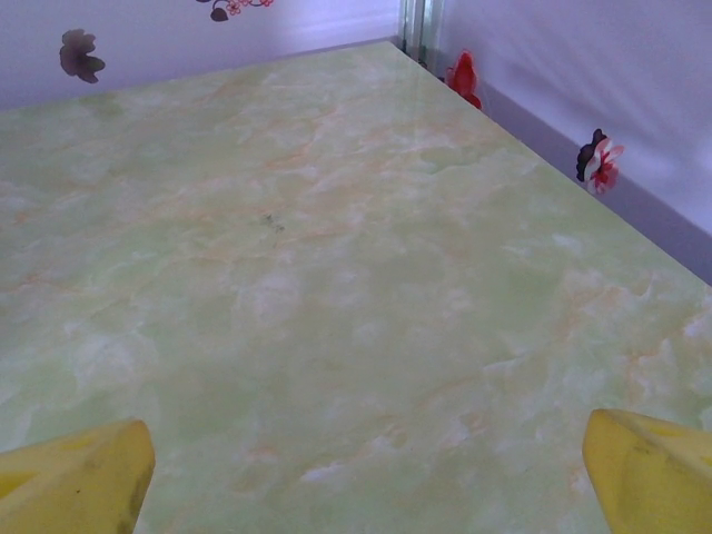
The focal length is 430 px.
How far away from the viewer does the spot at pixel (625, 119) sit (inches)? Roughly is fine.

about 11 inches

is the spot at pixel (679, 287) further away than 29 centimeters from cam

no

